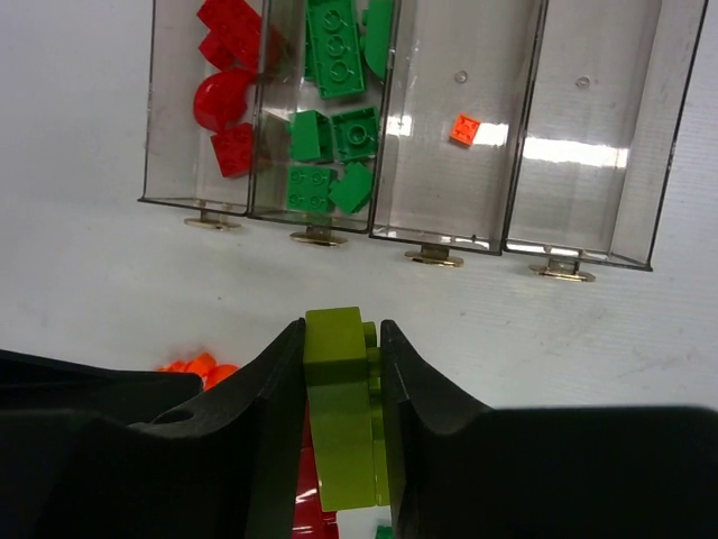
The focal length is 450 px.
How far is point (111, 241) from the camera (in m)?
0.38
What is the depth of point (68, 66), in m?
0.36
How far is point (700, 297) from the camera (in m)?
0.29
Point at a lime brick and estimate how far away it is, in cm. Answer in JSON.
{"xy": [337, 432], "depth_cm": 13.9}
